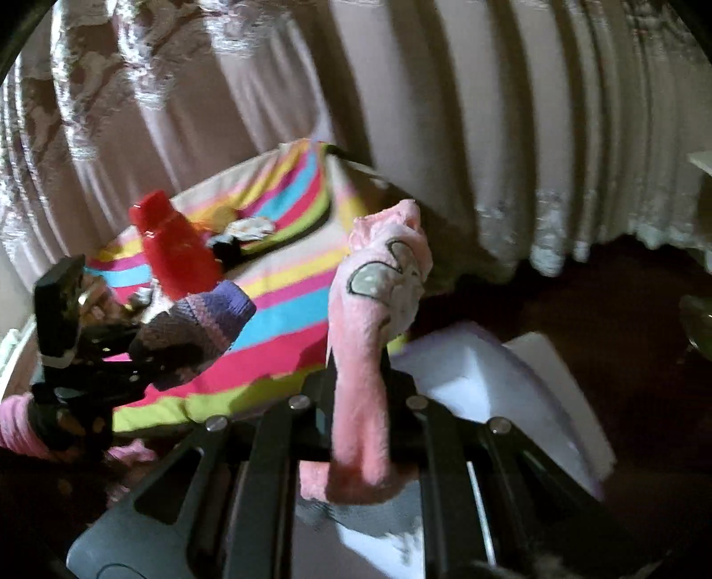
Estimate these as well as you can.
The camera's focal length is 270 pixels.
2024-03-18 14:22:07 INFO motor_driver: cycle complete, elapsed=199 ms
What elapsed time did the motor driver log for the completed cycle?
The logged elapsed time was 199 ms.
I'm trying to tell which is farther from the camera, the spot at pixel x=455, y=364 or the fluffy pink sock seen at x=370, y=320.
the spot at pixel x=455, y=364
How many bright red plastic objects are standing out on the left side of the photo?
Just one.
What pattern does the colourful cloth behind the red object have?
It has broad stripes in several bright colours.
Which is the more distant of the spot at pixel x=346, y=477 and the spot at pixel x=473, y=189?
the spot at pixel x=473, y=189
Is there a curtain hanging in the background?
Yes, a long curtain hangs across the back of the scene.
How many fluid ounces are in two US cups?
16 fluid ounces.
